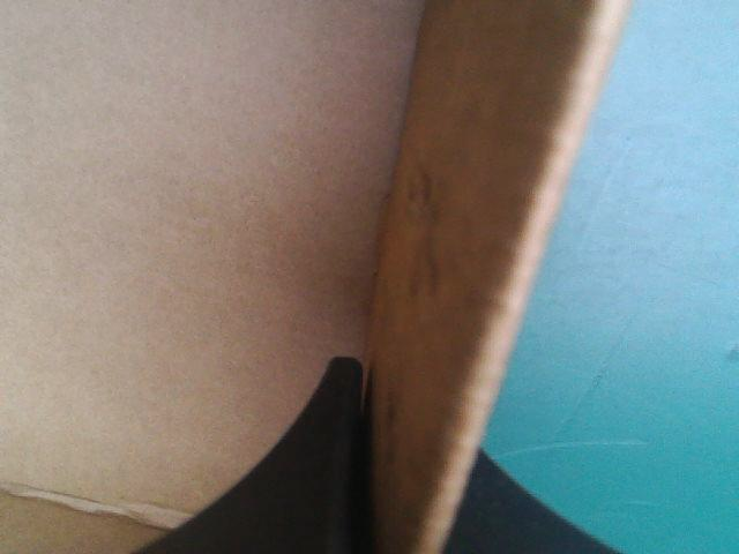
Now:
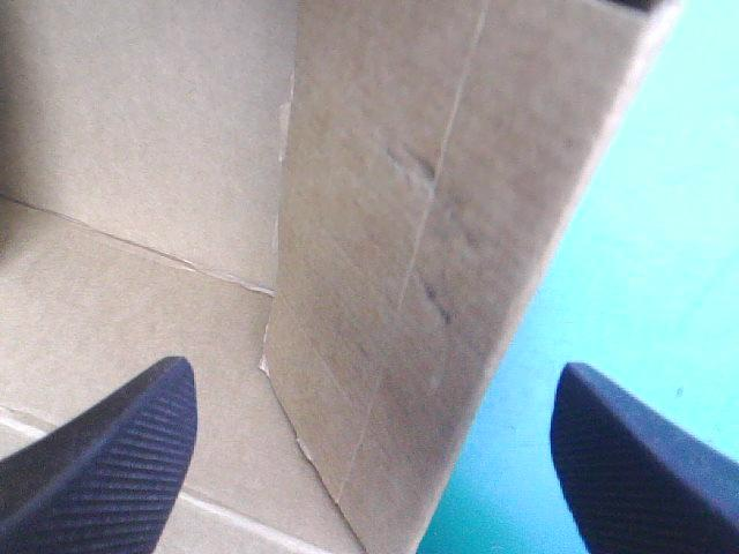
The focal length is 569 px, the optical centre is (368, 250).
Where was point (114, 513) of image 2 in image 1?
on the gripper
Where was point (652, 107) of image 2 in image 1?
out of view
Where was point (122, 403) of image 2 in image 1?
on the gripper
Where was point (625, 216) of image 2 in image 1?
[665, 92]
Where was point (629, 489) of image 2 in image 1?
on the gripper
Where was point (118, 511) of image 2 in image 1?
on the gripper
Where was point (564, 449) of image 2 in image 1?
on the gripper
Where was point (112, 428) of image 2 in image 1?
on the gripper
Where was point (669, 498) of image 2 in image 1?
on the gripper
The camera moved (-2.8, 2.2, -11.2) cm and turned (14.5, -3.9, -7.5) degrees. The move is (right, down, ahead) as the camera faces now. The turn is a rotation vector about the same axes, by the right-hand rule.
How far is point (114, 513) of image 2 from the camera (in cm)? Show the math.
Same point in image 1: it moves with the camera, so can't triangulate
Depth ≈ 8.8 cm
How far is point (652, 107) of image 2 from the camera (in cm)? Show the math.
Same point in image 1: out of view, so can't triangulate
Depth ≈ 24.9 cm
